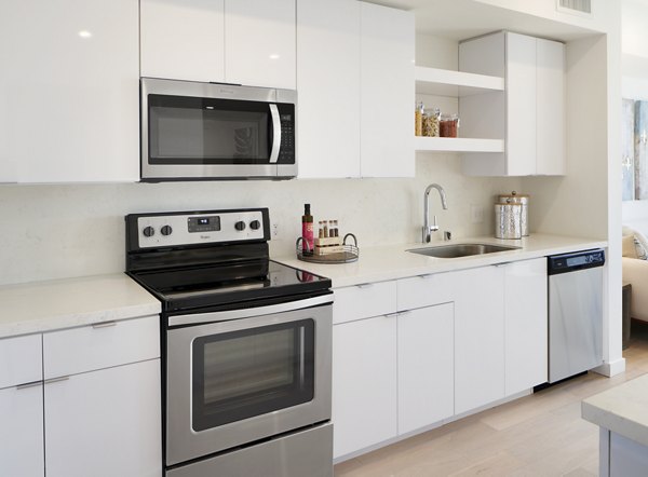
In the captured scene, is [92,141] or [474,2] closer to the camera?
[92,141]

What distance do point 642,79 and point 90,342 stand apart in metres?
6.01

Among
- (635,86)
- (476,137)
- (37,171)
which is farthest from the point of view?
(635,86)

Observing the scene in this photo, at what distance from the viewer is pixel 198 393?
200 cm

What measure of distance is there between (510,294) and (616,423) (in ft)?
7.03

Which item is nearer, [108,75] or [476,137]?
[108,75]

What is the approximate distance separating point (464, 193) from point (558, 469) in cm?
185

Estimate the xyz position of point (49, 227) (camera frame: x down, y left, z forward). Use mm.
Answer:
(-48, 1170, 2330)

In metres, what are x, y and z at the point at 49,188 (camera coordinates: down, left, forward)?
(-0.21, 1.16, 2.31)

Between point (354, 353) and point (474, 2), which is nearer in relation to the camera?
point (354, 353)

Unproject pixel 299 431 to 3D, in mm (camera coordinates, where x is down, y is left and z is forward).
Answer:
(794, 100, 2256)

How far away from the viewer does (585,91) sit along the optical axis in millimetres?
3637

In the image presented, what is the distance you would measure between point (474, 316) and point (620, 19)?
2.29 metres

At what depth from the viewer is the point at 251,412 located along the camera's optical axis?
212 centimetres

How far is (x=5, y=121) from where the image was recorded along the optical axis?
1891 mm

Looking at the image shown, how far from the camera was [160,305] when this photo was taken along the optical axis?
192cm

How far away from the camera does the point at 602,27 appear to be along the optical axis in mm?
3500

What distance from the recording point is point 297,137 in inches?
99.3

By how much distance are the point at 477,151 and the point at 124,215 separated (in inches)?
82.4

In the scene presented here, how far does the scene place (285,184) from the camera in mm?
2920

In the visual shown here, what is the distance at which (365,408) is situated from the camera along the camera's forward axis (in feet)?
8.22

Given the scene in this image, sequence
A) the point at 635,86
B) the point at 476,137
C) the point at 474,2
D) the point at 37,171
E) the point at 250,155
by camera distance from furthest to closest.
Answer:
the point at 635,86 > the point at 476,137 > the point at 474,2 > the point at 250,155 > the point at 37,171

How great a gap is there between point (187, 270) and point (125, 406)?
74cm
